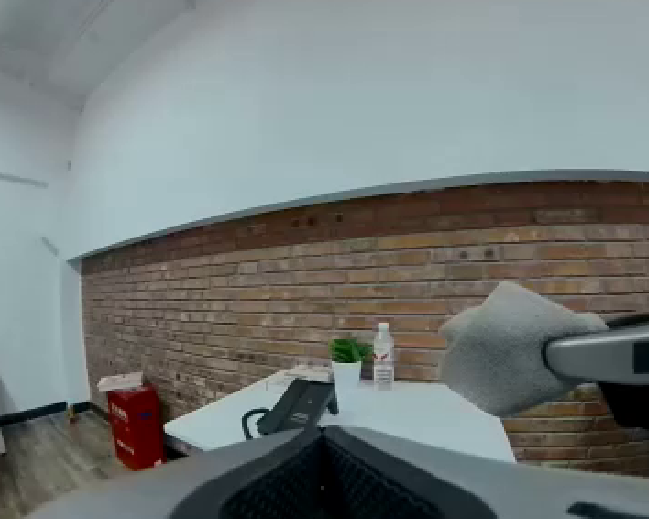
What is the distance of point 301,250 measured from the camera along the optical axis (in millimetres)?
1154

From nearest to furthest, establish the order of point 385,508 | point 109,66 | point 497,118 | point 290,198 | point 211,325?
point 385,508 → point 497,118 → point 290,198 → point 211,325 → point 109,66

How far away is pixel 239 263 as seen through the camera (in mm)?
1283

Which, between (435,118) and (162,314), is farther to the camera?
(162,314)

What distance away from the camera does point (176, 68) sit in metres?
1.472

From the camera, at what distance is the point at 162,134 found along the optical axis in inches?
56.32

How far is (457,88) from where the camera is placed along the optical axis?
2.669ft

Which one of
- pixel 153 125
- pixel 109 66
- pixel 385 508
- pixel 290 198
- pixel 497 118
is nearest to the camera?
pixel 385 508

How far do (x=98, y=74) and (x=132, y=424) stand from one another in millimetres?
3038

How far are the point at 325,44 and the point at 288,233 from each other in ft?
2.718

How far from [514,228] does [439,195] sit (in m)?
0.282

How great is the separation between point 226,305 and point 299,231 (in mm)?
521

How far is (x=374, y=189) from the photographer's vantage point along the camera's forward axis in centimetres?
93.4

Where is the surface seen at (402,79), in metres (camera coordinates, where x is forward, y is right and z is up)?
(0.892, 0.274, 0.639)

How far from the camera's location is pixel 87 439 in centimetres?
143.9

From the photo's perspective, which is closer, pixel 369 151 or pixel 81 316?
pixel 369 151

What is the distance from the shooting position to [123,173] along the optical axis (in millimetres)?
1579

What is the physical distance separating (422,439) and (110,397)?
69.69 inches

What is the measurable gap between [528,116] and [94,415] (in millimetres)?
3483

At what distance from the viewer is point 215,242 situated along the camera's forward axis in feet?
4.468

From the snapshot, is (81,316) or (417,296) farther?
(81,316)

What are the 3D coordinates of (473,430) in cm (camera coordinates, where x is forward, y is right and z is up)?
(53.8, 36.0, -39.5)

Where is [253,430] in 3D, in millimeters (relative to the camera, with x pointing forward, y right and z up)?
(611, -180, -432)
